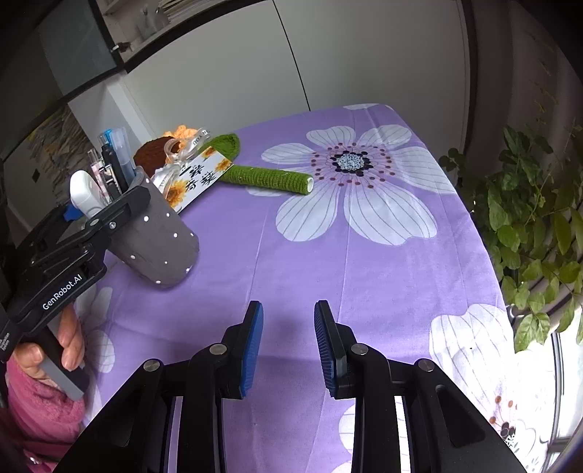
### Depth comparison between point column 322, row 197 and point column 202, row 297: which is farther?
[A] point column 202, row 297 [B] point column 322, row 197
[B] point column 322, row 197

### From the camera's point of view, which is nearer: point column 110, row 306 or point column 139, row 97?
[A] point column 139, row 97 [B] point column 110, row 306
[B] point column 110, row 306

### how far away is point column 322, row 197 from point column 203, row 162
[A] 10.6 cm [B] 19.1 cm
[B] 19.1 cm

### Distance, point column 378, row 291 to point column 202, row 297?
[A] 9.1 cm [B] 15.4 cm
[B] 15.4 cm

### Give me the depth of point column 378, row 291.
[A] 165.1 cm [B] 15.6 cm [C] 75.1 cm [D] 34.2 cm
[B] 15.6 cm

### For this image, determine the depth of point column 203, row 162.
[A] 30.0 cm [B] 9.5 cm [C] 16.9 cm [D] 5.4 cm
[A] 30.0 cm

### What's the z-distance of point column 314, row 95 from the camera?
[A] 53.1 cm [B] 25.4 cm [C] 12.2 cm [D] 110.8 cm
[A] 53.1 cm

### Estimate, in the real 3D scene, the distance from point column 110, row 306 to point column 139, row 97.
[A] 320.4 cm [B] 68.8 cm [C] 148.5 cm
[B] 68.8 cm

